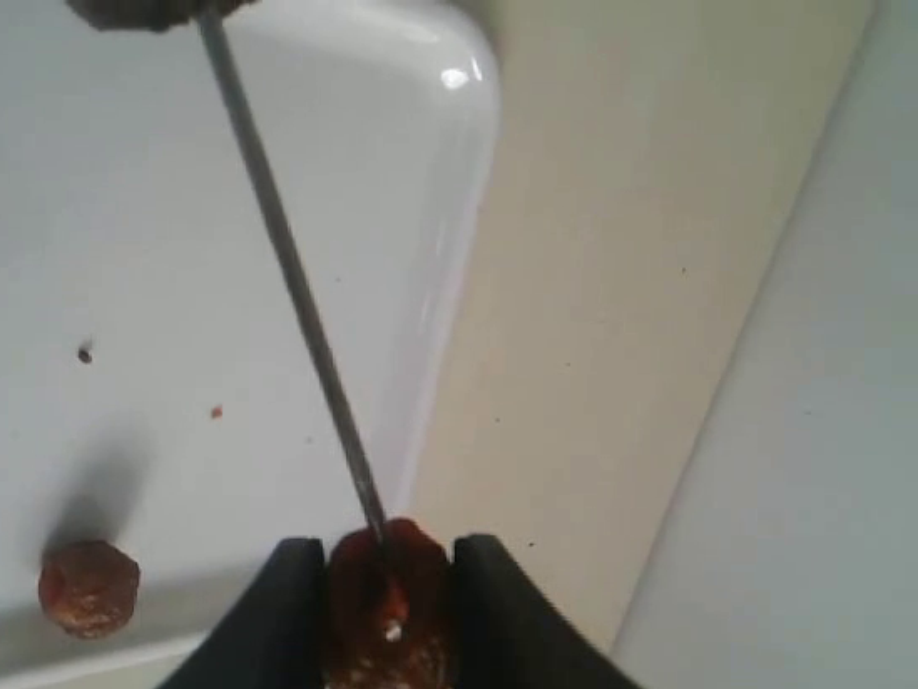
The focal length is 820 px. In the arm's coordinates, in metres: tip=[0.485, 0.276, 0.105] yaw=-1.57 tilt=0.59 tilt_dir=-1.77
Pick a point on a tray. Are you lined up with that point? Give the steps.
Tray: pixel (69, 296)
Going straight down, the gripper lands at: (123, 318)
Error right in the picture ~ -0.012 m
Error up in the picture ~ 0.008 m
Picture right, in the arm's axes = (cos(yaw), sin(yaw)) = (cos(-1.57), sin(-1.57)) = (0.001, -1.000)
Picture up, in the arm's axes = (-sin(yaw), cos(yaw)) = (1.000, 0.001)
Move = error right * picture right + error up * picture up = -0.012 * (0.001, -1.000) + 0.008 * (1.000, 0.001) = (0.008, 0.012) m
Target = tip + move = (0.485, 0.276) + (0.008, 0.012) = (0.493, 0.288) m
Length of the move = sqrt(0.008**2 + 0.012**2) = 0.014 m
Lined up (within 0.02 m)? 0.014 < 0.02, so yes
